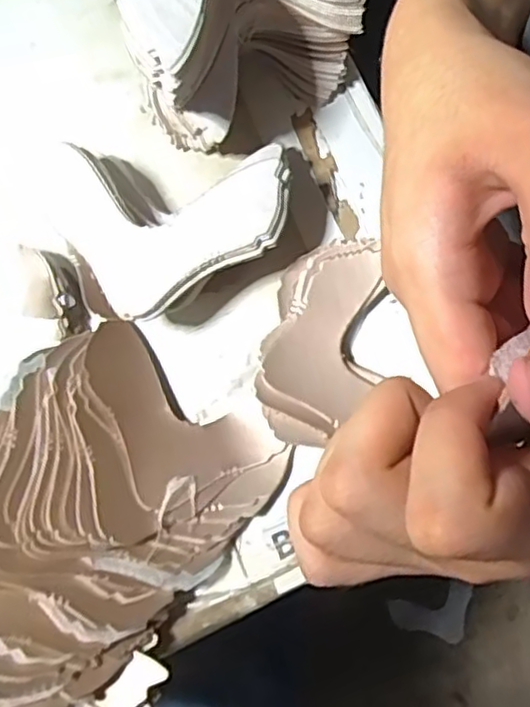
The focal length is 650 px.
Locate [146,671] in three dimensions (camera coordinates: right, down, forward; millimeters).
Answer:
(-63, 171, 437)

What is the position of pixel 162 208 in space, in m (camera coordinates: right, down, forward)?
(-0.074, -0.111, 0.480)

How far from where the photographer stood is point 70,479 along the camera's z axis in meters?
0.430

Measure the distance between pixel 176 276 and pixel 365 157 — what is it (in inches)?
6.96

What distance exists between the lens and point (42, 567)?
1.354 feet

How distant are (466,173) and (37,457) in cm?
33.2

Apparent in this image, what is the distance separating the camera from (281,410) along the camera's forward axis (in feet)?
1.467

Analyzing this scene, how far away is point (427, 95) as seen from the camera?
18.5 centimetres

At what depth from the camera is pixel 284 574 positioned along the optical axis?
462 millimetres

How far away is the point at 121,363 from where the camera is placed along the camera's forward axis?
18.10 inches

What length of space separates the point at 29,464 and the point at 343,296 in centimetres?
21.7

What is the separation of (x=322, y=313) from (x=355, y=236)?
0.212 ft

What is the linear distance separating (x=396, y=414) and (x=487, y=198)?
0.068m

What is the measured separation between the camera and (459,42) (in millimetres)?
184

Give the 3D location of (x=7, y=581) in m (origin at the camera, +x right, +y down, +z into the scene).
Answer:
(-0.133, 0.112, 0.405)

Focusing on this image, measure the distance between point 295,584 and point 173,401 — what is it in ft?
0.459

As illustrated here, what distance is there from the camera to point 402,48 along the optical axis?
0.202 m

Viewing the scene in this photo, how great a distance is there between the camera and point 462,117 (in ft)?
0.572
